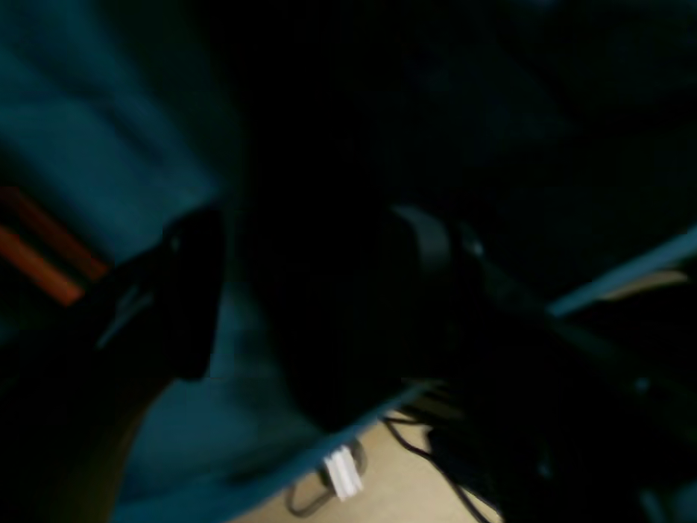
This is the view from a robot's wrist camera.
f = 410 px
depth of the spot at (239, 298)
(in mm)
197
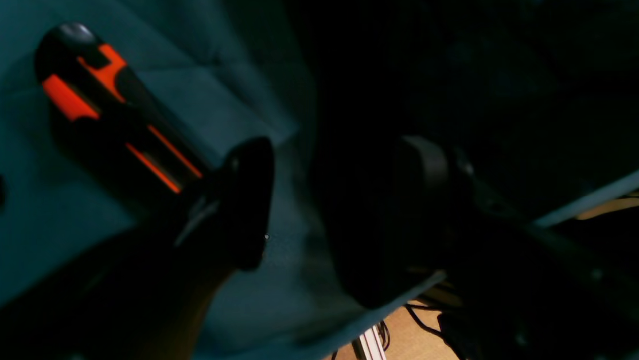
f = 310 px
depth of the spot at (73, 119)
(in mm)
171
